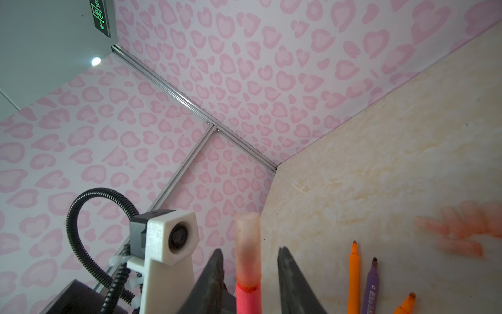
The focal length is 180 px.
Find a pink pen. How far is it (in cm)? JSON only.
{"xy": [248, 245], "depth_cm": 9.3}
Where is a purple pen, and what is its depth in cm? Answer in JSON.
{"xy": [372, 280], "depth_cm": 27.3}
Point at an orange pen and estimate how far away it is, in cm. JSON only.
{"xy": [354, 256], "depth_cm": 31.8}
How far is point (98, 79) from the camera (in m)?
0.75
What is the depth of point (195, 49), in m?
0.69
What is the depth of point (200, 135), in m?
0.88
